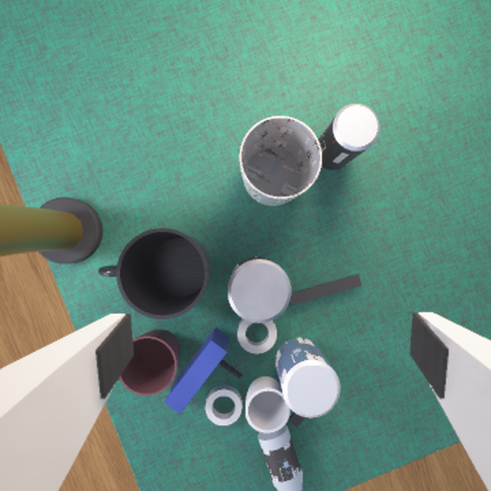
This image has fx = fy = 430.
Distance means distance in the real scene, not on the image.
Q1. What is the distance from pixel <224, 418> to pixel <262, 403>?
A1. 56 mm.

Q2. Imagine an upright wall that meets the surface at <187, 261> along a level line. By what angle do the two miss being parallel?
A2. 90 deg.

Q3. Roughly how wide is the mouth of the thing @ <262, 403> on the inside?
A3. 50 mm.

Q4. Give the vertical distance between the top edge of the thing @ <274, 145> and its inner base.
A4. 130 mm.

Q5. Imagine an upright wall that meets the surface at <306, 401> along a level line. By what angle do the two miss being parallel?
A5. 90 deg.

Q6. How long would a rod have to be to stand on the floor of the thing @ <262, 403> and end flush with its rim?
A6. 55 mm.

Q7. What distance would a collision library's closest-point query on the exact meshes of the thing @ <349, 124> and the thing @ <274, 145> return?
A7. 20 mm.

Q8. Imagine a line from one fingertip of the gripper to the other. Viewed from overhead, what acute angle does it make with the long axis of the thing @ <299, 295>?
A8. 15 deg.

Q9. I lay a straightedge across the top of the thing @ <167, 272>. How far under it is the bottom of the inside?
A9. 125 mm.

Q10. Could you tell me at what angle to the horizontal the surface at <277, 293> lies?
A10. 0 deg.

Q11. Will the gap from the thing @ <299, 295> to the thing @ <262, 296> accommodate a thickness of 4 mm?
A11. Yes.

